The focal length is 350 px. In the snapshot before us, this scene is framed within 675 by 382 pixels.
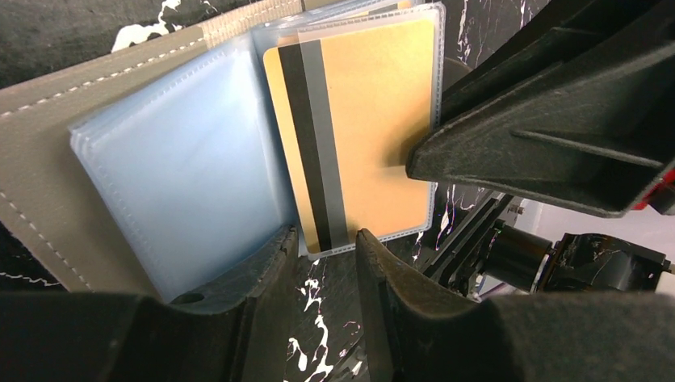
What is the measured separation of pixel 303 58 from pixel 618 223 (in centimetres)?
66.7

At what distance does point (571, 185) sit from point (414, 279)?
0.087m

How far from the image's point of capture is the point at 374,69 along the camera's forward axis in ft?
0.364

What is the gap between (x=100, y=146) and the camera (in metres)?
0.078

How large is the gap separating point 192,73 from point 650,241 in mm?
711

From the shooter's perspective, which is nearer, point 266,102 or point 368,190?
point 266,102

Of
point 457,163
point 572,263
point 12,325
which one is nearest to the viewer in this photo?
point 12,325

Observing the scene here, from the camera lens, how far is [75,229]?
0.086 metres

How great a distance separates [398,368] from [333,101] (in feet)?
0.260

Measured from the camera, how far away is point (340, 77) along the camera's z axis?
110mm

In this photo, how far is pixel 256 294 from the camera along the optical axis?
0.257 ft

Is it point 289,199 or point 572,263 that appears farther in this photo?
point 572,263

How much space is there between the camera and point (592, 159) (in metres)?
0.131

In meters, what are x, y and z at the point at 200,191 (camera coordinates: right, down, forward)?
(-0.039, 0.000, 0.099)

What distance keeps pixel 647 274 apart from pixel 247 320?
1.234 ft

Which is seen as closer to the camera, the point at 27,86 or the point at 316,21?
the point at 27,86

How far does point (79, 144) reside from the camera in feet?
0.249

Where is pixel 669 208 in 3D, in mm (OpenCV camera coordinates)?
(117, 6, 124)

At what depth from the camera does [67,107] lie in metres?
0.077

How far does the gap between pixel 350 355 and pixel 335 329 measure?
4.3 centimetres

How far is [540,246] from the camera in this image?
1.213ft

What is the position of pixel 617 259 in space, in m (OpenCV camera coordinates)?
(0.253, 0.062, 0.317)

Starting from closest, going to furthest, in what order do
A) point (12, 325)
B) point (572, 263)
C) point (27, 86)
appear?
1. point (12, 325)
2. point (27, 86)
3. point (572, 263)
